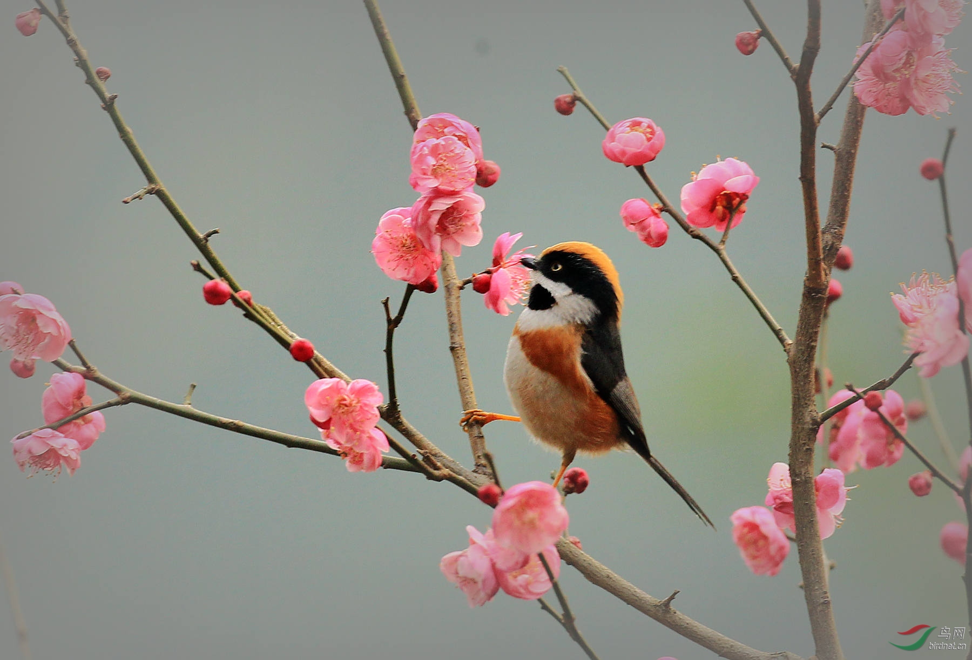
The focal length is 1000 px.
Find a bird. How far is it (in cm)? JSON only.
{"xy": [574, 363], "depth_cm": 34.7}
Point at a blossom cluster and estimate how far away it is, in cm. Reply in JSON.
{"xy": [447, 216], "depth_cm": 26.6}
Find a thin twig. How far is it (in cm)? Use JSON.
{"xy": [689, 228], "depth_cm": 27.2}
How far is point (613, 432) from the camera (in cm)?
35.4
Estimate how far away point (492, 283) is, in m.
0.292
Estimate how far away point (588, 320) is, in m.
0.354
